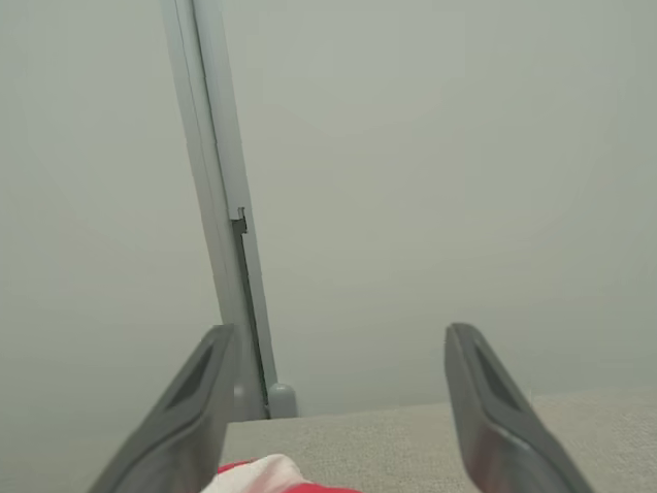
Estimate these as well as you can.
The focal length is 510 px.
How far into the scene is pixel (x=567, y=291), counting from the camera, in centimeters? 67.5 centimeters, roughly.
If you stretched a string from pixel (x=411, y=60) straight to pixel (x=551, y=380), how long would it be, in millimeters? Roughly 471 millimeters.
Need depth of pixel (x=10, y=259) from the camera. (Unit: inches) Close to 27.0 inches.
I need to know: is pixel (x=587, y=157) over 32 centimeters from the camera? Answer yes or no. yes
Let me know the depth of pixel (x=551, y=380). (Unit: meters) Roughly 0.705 meters.
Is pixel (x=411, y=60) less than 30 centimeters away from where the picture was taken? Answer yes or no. no
